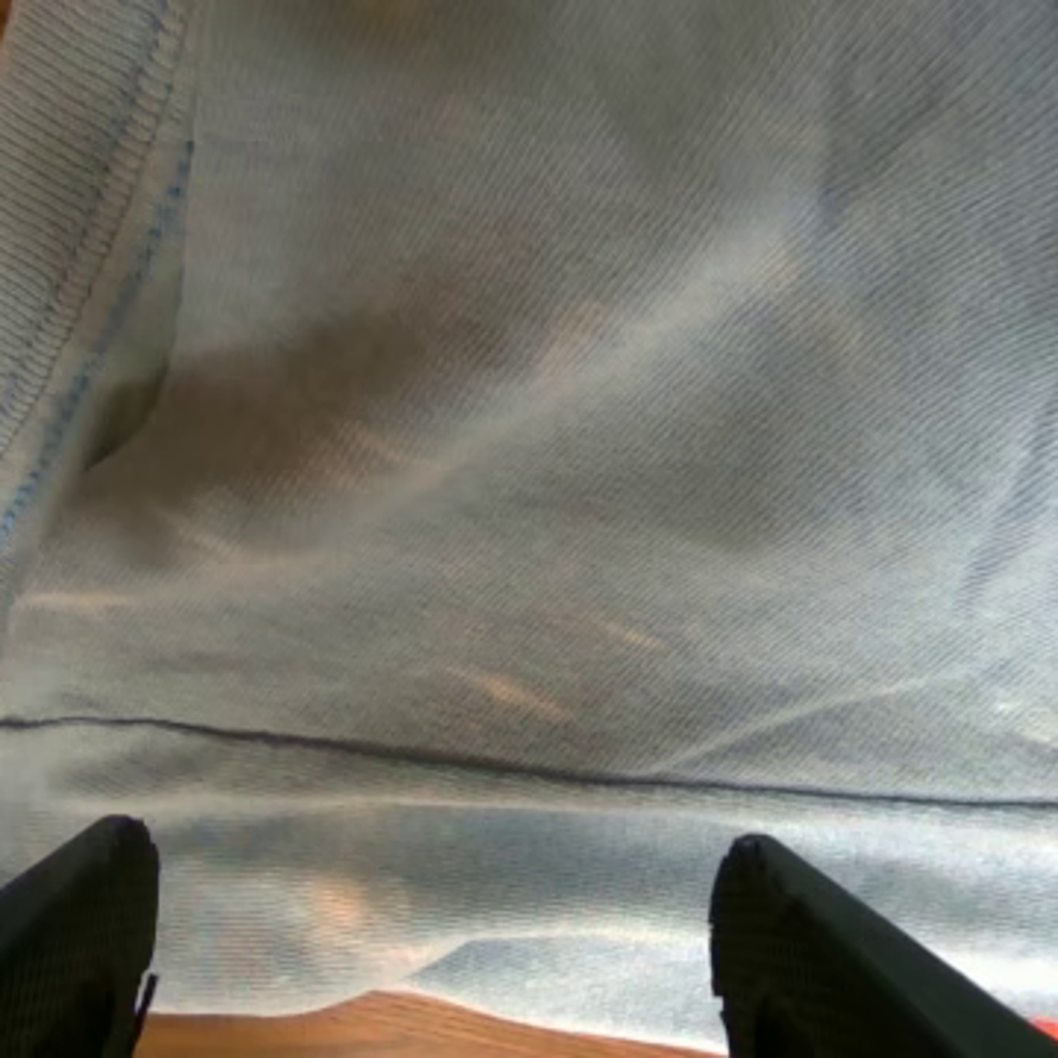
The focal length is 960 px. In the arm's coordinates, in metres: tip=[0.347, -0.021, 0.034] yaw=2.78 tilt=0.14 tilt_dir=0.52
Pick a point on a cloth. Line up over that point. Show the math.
Cloth: at (603, 436)
Where the gripper would land: (463, 618)
Offset right in the image ≈ 0.016 m
Offset up in the image ≈ 0.028 m
Image right, in the arm's axes = (cos(yaw), sin(yaw)) = (cos(2.78), sin(2.78)) = (-0.935, 0.354)
Image up, in the arm's axes = (-sin(yaw), cos(yaw)) = (-0.354, -0.935)
Move = offset right * image right + offset up * image up = 0.016 * (-0.935, 0.354) + 0.028 * (-0.354, -0.935) = (-0.025, -0.021) m
Goal = tip + move = (0.347, -0.021) + (-0.025, -0.021) = (0.322, -0.042) m
Length of the move = sqrt((-0.025)^2 + (-0.021)^2) = 0.033 m
Lined up before the move (within 0.02 m)? 0.033 >= 0.02, so no
